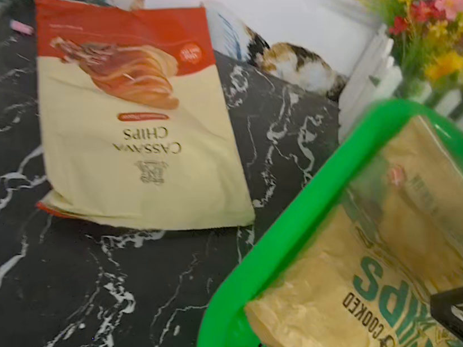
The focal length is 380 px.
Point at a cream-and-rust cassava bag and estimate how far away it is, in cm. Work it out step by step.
Pixel: (139, 132)
Edges: (39, 117), (227, 111)
Apparent span = √((227 - 39)² + (117 - 111)²) = 188 px
Real span ≈ 19.1 cm
Distance from the camera = focal length · real span / apparent span = 380 · 19.1 / 188 = 38.6 cm
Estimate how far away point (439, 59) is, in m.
0.386
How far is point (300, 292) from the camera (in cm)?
27.2
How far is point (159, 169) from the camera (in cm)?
37.6
